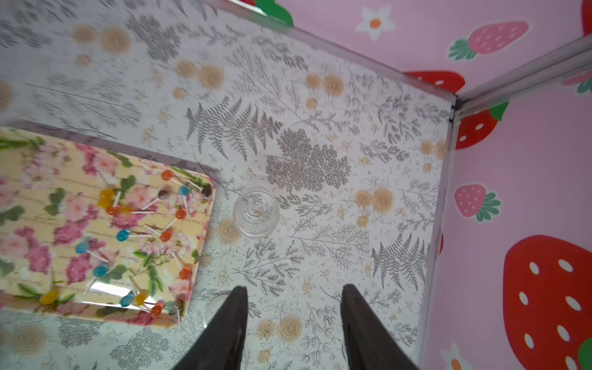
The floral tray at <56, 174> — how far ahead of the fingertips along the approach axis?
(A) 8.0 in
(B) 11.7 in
A
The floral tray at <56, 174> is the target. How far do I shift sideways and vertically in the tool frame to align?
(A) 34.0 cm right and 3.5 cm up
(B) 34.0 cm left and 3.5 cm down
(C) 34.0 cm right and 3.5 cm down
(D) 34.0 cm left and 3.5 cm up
B
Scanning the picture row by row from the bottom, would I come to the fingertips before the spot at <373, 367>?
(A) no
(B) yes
A
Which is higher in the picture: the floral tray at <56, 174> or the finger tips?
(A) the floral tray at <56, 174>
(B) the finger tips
A
